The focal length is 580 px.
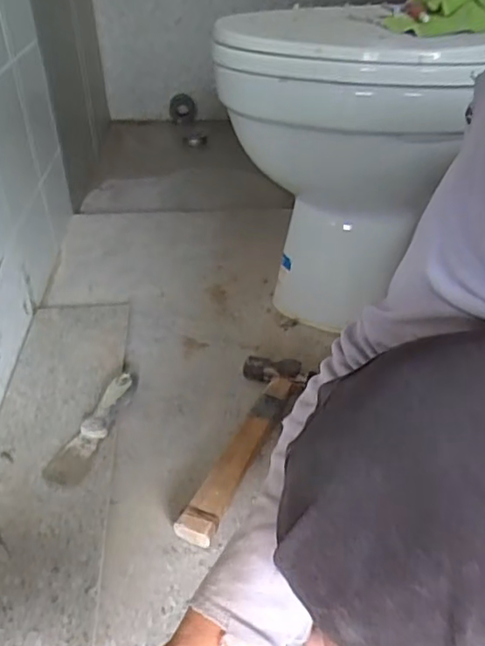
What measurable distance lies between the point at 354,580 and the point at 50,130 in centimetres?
101.3

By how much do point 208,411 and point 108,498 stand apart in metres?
0.174

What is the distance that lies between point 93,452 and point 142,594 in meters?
0.187

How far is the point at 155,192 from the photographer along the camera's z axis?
1330 millimetres

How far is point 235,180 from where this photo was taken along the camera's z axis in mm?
1374

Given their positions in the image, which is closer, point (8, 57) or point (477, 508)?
point (477, 508)

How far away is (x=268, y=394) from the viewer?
74.8 centimetres

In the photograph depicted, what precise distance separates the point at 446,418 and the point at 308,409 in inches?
7.98

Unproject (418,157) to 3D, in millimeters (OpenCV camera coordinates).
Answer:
(217, -204, 711)

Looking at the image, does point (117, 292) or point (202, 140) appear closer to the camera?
point (117, 292)

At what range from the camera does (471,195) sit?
23.7cm

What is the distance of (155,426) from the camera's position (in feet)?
2.397

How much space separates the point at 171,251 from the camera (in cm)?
109.2

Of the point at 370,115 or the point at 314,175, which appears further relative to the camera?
the point at 314,175

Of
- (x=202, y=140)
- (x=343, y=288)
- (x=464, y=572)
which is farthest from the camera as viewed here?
(x=202, y=140)

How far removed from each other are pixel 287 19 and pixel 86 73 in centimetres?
72.6

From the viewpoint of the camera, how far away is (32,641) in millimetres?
509

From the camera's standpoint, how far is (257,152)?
770mm

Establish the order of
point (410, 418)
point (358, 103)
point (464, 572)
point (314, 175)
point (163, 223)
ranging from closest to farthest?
point (464, 572) → point (410, 418) → point (358, 103) → point (314, 175) → point (163, 223)

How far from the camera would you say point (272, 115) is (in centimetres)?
68.6

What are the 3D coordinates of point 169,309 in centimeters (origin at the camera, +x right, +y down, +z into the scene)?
(-11.6, -2.1, 93.9)

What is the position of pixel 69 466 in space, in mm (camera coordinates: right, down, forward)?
(-195, 163, 657)

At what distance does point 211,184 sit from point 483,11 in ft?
2.625
